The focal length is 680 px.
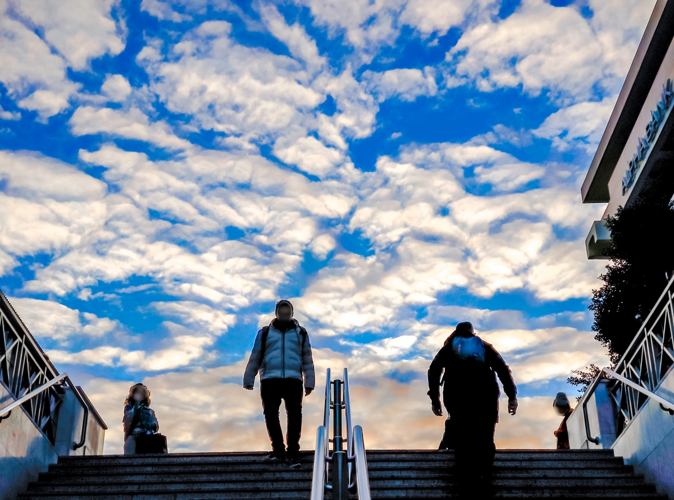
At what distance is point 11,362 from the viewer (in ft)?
24.6

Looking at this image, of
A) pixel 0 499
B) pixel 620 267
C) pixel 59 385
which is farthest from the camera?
pixel 620 267

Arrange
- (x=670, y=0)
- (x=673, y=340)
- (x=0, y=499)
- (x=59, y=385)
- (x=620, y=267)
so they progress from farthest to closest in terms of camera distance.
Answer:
1. (x=670, y=0)
2. (x=620, y=267)
3. (x=59, y=385)
4. (x=673, y=340)
5. (x=0, y=499)

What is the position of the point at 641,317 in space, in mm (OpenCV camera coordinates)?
(6085, 1360, 13680)

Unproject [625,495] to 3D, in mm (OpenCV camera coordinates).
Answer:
(2823, 2403, 6680)

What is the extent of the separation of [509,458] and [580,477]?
772 millimetres

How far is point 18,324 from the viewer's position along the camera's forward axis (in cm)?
757

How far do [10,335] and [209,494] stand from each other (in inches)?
113

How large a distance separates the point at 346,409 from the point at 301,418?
537mm

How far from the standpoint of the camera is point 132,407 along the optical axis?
9.51 metres

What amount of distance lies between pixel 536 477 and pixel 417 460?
49.5 inches

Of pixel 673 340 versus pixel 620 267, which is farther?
pixel 620 267

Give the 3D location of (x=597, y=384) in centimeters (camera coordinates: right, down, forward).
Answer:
(345, 178, 905)

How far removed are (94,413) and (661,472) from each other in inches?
296

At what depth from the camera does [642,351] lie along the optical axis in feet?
26.9

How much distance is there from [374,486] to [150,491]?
2187 millimetres

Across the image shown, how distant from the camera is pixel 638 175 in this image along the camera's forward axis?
1980 centimetres

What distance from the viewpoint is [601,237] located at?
77.4ft

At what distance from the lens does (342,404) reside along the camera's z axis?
27.4 ft

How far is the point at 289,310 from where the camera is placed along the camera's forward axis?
8078mm

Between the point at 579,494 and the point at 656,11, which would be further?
the point at 656,11

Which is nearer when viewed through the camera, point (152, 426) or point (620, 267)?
point (152, 426)

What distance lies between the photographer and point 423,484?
6738mm
